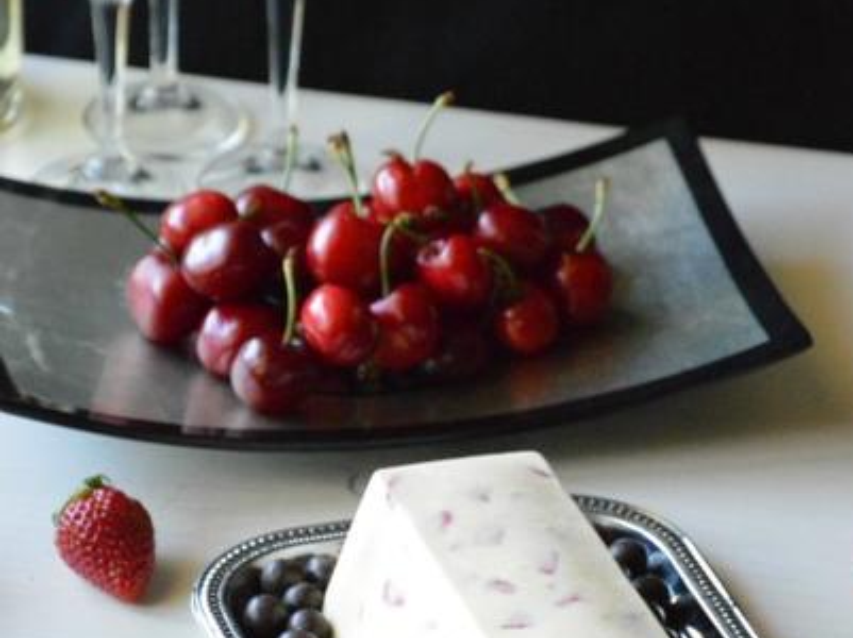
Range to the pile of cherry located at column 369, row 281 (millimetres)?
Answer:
Approx. 1252 millimetres.
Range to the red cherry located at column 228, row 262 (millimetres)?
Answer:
Approx. 1243 millimetres.
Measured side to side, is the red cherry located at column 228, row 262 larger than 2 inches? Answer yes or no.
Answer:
No.
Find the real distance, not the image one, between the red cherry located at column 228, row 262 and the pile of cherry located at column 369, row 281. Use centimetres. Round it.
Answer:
Approx. 5 centimetres.
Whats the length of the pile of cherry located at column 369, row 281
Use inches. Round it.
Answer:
Approx. 6 inches.
